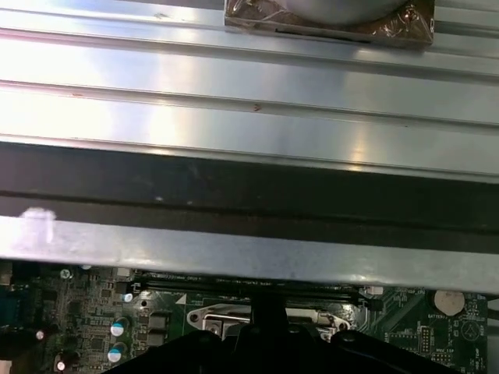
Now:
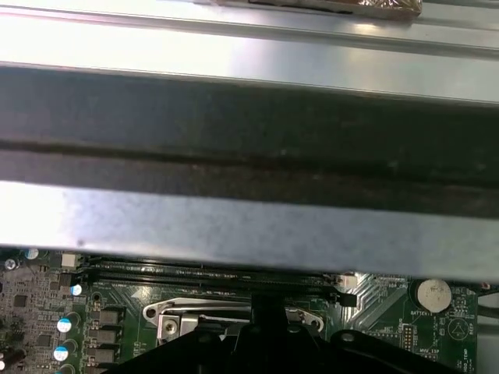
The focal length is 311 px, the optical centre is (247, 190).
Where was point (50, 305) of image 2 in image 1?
[101, 311]
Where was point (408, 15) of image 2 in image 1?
[421, 45]
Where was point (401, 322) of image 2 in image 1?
[420, 325]
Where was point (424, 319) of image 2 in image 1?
[440, 322]
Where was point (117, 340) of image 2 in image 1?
[164, 343]
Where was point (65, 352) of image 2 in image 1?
[118, 354]
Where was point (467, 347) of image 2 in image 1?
[478, 347]
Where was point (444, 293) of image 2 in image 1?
[458, 298]
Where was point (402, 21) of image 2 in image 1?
[415, 50]
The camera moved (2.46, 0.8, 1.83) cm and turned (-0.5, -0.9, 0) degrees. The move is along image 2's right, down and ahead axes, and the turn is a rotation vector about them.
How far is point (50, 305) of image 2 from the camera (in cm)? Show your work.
In image 1: (101, 311)
Lens distortion: small
Corrected for the turn = (101, 311) rotated by (0.5, 0.9, 0) degrees = (107, 307)
Disparity in x = 107 - 50 = 57 px
Pixels from centre = 107 - 247 = -140 px
Depth = (focal length · move right - pixels from centre · move ahead) / disparity = (311 · 2.46 - (-140) · 1.83) / 57 = (765.06 - (-256.2)) / 57 = 1021.26 / 57 = 17.9 cm
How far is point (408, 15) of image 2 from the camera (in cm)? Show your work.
In image 1: (421, 45)
Lens distortion: small
Corrected for the turn = (421, 45) rotated by (0.5, 0.9, 0) degrees = (428, 40)
Disparity in y = 40 - 15 = 25 px
Pixels from centre = 40 - 190 = -150 px
Depth = (focal length · move down - pixels from centre · move ahead) / disparity = (311 · 0.8 - (-150) · 1.83) / 25 = (248.8 - (-274.5)) / 25 = 523.3 / 25 = 20.9 cm
